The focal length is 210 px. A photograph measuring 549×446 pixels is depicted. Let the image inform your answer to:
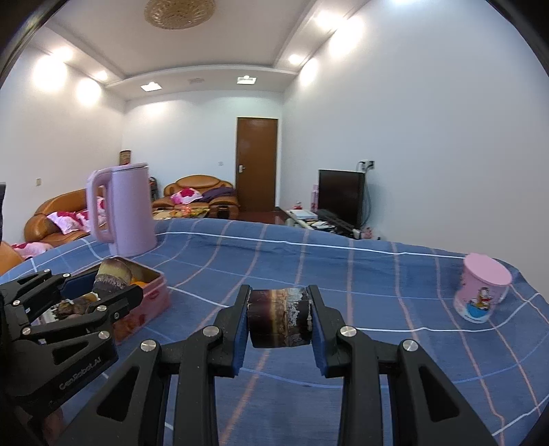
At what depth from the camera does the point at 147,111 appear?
327.1cm

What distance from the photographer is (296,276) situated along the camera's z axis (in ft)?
1.174

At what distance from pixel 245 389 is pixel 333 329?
0.441 ft

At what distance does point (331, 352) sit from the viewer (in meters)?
0.068

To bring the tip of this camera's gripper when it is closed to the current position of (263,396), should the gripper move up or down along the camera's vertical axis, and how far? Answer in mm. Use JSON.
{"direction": "down", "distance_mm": 105}

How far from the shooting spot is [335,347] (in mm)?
70

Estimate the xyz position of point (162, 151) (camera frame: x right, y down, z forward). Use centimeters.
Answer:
(-235.0, -173.6, 361.7)

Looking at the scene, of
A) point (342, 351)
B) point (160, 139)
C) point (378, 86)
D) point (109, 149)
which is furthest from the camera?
point (160, 139)

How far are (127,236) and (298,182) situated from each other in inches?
122.16

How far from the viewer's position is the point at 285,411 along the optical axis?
0.430 feet

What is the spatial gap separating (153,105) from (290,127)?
117.12 inches

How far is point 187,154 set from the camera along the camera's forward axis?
12.363 feet

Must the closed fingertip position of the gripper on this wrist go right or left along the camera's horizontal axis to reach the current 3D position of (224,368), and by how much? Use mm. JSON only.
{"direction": "left", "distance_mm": 20}

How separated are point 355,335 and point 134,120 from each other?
16.723ft

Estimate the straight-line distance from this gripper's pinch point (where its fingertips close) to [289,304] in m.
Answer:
0.032

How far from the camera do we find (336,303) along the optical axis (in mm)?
288

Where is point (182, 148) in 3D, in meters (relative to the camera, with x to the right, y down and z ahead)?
(-1.911, -1.770, 3.709)

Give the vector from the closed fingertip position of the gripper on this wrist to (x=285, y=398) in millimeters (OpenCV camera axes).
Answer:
(7, 106, 16)

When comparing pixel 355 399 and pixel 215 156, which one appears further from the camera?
pixel 215 156

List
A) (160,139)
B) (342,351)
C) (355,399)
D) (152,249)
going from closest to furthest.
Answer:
(355,399) < (342,351) < (152,249) < (160,139)

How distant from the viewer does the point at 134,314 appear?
7.93 inches

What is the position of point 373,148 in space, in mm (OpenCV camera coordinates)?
(765, -693, 1445)

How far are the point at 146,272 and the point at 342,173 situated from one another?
5.523 ft

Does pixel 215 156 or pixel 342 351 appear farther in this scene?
pixel 215 156

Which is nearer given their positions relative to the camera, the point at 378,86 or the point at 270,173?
the point at 378,86

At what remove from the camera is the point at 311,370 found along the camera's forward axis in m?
0.176

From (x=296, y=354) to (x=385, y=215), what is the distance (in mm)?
1448
